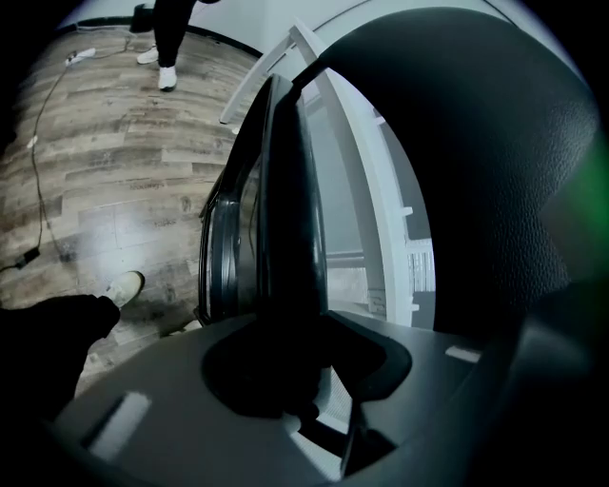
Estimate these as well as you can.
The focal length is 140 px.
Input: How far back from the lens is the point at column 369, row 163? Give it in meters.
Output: about 0.254 meters
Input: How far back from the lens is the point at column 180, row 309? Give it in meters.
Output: about 0.507 meters
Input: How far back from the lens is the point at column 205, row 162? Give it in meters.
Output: about 0.652 meters
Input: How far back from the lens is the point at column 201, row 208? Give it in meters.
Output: about 0.638 meters
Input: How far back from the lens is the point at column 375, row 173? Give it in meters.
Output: about 0.253 meters
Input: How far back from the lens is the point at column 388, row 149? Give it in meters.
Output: about 0.630 meters
